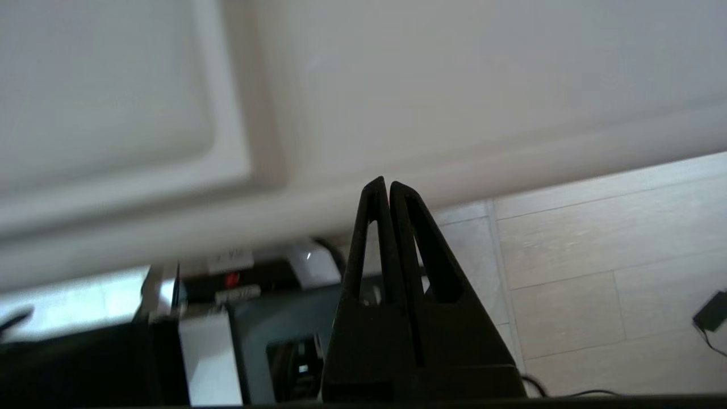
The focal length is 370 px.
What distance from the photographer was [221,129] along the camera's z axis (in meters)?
0.20

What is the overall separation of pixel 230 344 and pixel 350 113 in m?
0.33

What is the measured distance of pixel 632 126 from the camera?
9.56 inches

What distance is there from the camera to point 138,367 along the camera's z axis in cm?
42.2

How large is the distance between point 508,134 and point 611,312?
1.18m

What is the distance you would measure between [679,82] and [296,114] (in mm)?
260

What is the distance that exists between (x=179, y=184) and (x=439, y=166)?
0.17 m

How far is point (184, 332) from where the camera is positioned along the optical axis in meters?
0.45

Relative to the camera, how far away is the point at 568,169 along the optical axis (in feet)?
0.82

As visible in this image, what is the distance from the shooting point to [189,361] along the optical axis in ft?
1.45

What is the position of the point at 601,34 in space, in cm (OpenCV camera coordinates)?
(15.9, -11.5, 24.3)

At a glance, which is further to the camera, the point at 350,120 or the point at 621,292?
the point at 621,292

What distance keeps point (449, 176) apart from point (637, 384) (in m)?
1.33

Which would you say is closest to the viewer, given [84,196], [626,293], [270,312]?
[84,196]

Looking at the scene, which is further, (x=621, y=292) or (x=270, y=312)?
(x=621, y=292)

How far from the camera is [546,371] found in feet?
3.80

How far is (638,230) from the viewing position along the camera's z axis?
1119 mm

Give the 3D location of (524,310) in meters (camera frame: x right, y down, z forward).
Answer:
(0.504, 0.331, 1.152)

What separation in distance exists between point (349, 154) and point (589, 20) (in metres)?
0.19

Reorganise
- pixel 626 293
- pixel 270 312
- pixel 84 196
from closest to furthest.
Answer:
pixel 84 196
pixel 270 312
pixel 626 293

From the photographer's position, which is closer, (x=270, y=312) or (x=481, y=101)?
(x=481, y=101)

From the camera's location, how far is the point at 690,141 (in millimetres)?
238

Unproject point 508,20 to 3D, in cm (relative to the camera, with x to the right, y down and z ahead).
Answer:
(9.8, -12.7, 24.7)
